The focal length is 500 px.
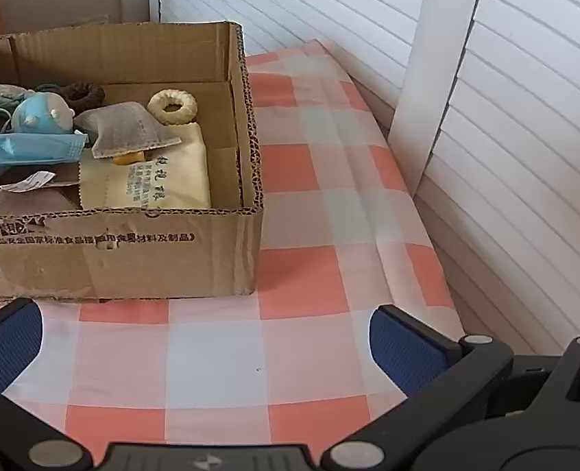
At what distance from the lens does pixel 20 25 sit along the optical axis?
906mm

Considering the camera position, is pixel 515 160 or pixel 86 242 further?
pixel 515 160

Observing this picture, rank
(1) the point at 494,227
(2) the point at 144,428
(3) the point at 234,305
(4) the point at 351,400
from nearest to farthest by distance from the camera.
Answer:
(2) the point at 144,428 → (4) the point at 351,400 → (3) the point at 234,305 → (1) the point at 494,227

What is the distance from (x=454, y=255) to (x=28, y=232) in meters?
0.354

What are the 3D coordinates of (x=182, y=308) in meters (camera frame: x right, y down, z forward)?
(-0.066, 0.046, 0.311)

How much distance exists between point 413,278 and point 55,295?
23.5cm

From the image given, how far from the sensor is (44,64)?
16.68 inches

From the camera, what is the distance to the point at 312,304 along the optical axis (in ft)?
1.064

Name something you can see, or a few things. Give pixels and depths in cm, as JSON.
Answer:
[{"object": "red-and-white checked tablecloth", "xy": [315, 211], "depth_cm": 38.0}, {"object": "small blue round toy", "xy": [44, 115], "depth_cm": 34.1}, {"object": "cream packet", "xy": [150, 177], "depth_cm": 35.7}, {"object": "open cardboard box", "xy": [61, 249], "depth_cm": 26.2}, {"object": "grey pouch", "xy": [126, 129], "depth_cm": 35.8}, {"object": "blue face mask", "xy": [6, 149], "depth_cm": 30.6}]

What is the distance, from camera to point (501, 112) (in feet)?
1.160

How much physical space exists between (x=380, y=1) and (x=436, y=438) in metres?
0.479

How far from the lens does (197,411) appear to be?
26.8 cm

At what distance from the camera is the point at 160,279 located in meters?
0.294

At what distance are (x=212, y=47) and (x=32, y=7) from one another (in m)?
0.705

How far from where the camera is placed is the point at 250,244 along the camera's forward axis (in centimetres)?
28.1

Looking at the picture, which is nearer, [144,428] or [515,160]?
[144,428]

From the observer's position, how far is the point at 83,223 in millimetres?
250

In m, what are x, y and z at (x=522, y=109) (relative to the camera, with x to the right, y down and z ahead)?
(0.171, -0.086, 0.335)
